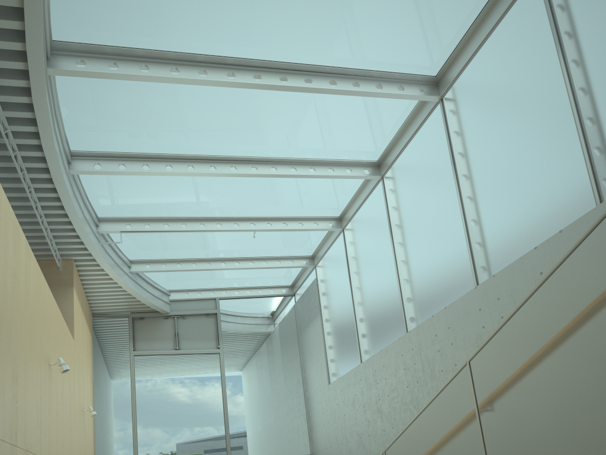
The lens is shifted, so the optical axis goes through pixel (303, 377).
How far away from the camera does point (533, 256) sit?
4883mm

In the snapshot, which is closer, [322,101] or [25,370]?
[25,370]

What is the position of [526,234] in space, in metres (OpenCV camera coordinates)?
(2.22, -1.43, 5.00)

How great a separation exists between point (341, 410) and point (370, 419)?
1297 mm

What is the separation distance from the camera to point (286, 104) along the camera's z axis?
6.25 metres

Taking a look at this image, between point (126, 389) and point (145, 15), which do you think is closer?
point (145, 15)

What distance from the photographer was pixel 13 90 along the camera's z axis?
15.8ft

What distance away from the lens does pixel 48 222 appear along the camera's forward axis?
7218 mm

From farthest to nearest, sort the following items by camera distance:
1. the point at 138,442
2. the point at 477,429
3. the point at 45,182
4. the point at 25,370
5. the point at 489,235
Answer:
the point at 138,442 > the point at 45,182 > the point at 489,235 > the point at 25,370 > the point at 477,429

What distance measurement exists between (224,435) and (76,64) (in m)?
7.75

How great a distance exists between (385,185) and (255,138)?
7.13 feet

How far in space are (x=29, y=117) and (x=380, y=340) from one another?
5.48 meters

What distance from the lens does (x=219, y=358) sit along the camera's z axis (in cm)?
1174

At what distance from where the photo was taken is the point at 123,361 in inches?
437

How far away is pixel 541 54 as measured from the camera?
4732 millimetres

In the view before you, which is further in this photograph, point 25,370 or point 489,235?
point 489,235

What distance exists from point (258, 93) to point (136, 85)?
139cm

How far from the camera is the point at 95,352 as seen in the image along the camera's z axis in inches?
433

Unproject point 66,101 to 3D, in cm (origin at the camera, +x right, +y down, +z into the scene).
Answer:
(-264, -309, 562)

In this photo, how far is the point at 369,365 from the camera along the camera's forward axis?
854 centimetres

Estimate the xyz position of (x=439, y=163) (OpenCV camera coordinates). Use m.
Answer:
(1.73, -2.72, 6.39)

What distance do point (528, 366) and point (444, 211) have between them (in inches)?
159

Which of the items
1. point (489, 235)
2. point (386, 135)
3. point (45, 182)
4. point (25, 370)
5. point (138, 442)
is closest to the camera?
point (25, 370)
